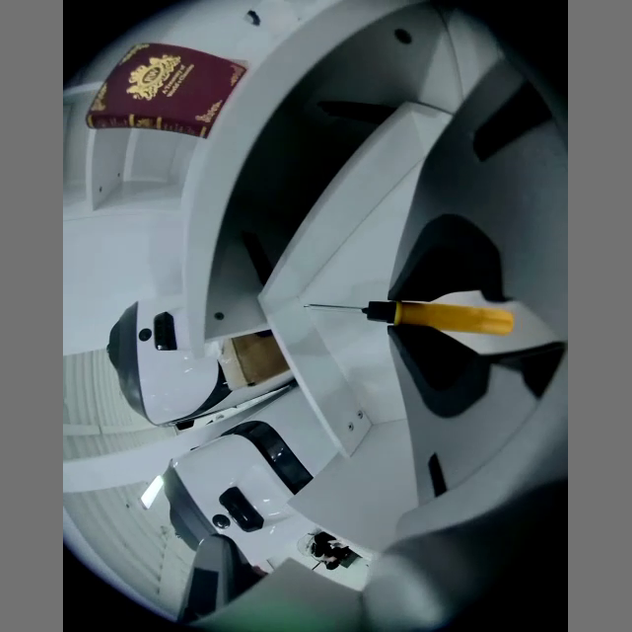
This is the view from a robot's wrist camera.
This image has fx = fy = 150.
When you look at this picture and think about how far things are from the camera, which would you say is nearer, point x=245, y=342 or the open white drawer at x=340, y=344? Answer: the open white drawer at x=340, y=344
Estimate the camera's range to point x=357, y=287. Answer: 212 mm
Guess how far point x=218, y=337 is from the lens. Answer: 200 mm
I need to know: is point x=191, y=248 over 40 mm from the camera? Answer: yes
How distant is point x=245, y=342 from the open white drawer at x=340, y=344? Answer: 224 mm
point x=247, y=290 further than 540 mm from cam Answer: no
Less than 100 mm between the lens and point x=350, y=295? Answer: no
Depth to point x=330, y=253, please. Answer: 222 mm
